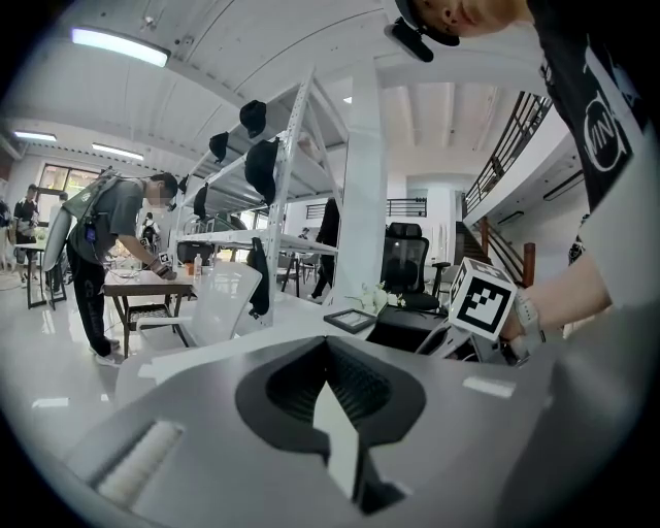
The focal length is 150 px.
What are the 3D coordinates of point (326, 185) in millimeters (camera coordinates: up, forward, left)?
(531, 1010, 11)

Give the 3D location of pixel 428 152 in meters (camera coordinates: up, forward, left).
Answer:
(3.420, 3.745, -3.127)

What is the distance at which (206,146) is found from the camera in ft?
7.33

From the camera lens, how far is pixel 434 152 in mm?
3666

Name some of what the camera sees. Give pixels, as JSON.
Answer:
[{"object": "person", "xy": [108, 248]}]

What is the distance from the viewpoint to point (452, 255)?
218.9cm

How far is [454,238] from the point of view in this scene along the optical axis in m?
2.19

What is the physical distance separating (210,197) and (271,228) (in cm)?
126.6

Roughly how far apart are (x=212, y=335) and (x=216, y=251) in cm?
214.3

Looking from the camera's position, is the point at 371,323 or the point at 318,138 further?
the point at 318,138

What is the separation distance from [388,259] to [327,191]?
0.94 metres

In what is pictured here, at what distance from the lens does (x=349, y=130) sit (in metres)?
0.90

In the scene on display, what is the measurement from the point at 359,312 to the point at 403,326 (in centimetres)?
25.7

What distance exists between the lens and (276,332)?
13.65 inches

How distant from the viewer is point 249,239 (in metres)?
0.59

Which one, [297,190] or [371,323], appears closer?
[371,323]

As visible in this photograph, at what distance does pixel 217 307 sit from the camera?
475 millimetres
